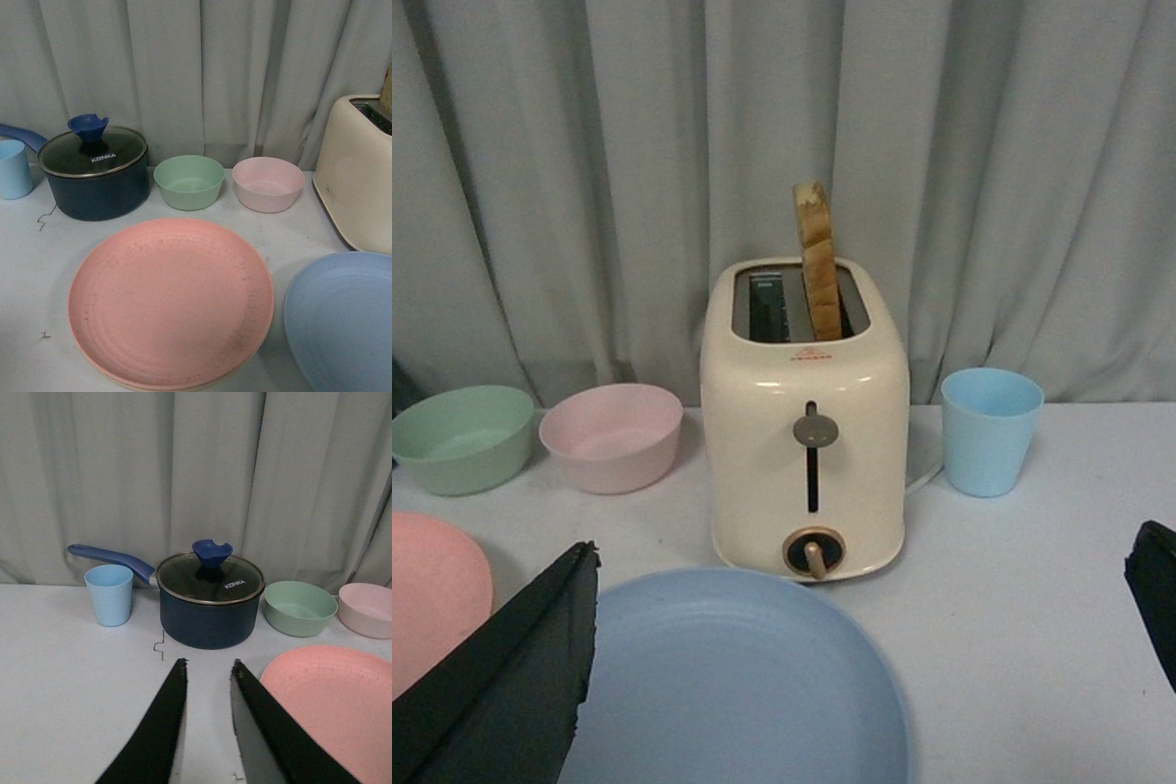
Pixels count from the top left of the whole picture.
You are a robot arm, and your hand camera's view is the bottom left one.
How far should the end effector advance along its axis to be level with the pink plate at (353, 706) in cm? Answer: 19.8 centimetres
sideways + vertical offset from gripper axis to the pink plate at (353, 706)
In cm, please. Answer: Right by 21.5 centimetres, down by 25.3 centimetres
